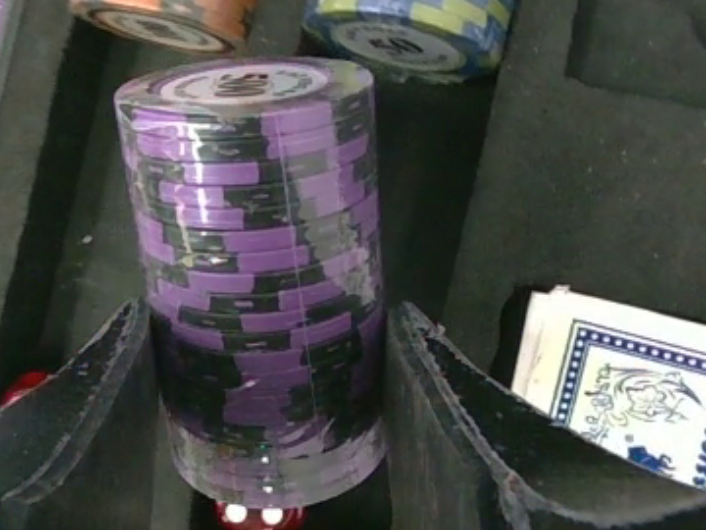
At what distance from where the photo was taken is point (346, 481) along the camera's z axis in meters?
0.136

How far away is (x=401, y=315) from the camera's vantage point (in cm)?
13.6

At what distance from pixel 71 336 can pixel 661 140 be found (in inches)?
5.37

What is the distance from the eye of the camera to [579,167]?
0.544ft

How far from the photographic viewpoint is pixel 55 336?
0.198 meters

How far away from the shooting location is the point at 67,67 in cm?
18.1

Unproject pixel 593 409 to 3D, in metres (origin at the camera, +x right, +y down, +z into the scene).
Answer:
(0.043, 0.026, 0.158)

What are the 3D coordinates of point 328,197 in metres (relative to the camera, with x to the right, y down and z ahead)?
(-0.004, -0.009, 0.117)

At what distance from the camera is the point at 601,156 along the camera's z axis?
0.165 metres

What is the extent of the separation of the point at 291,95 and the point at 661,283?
0.281ft

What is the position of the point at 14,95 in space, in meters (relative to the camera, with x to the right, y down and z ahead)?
(-0.074, -0.037, 0.179)

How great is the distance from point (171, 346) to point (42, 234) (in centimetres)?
7.6

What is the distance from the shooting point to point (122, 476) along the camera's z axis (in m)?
0.095

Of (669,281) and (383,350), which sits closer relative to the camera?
(383,350)

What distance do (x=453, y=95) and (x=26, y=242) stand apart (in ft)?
0.329

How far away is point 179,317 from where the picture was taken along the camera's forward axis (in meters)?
0.124

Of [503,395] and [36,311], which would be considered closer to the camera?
[503,395]

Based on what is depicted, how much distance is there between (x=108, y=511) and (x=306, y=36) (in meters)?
0.115

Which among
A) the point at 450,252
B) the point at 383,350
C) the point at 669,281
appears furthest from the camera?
the point at 450,252

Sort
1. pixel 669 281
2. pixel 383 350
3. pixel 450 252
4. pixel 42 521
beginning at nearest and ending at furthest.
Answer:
pixel 42 521
pixel 383 350
pixel 669 281
pixel 450 252

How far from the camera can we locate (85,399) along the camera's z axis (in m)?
0.097

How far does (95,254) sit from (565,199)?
0.353 feet

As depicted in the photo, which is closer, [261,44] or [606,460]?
[606,460]
